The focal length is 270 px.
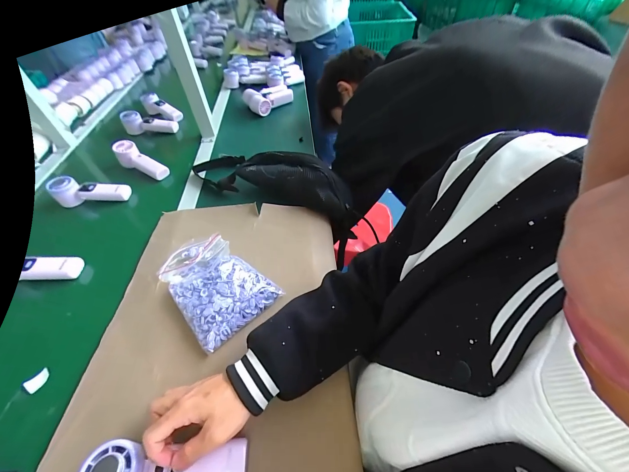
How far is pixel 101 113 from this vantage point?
976mm

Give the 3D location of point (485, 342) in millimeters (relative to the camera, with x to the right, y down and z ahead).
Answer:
(123, 77, 194)

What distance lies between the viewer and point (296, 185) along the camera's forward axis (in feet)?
2.074

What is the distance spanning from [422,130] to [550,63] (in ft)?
0.861

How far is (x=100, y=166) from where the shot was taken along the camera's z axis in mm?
917

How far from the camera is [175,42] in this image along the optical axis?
66.0 cm

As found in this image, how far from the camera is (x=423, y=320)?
0.246 metres

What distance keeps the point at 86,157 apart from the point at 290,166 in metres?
0.715

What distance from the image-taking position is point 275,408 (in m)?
0.367

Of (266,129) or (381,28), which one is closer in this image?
(266,129)

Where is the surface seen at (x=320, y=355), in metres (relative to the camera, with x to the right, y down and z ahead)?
(0.008, 0.156, 0.351)

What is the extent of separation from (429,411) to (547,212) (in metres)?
0.179

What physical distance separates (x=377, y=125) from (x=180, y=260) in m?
0.467

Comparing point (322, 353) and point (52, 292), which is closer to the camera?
point (322, 353)

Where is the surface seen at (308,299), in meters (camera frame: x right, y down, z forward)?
(-0.009, 0.096, 0.410)

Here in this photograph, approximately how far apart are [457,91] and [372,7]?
2207 mm

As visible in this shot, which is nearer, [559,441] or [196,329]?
[559,441]

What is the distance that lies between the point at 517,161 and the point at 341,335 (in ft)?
0.853

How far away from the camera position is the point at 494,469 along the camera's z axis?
16.7 cm

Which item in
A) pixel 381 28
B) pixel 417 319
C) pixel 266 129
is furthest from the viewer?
pixel 381 28

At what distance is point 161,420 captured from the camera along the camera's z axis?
287mm

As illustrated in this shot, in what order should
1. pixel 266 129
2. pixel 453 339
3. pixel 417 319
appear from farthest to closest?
1. pixel 266 129
2. pixel 417 319
3. pixel 453 339

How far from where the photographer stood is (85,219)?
677mm
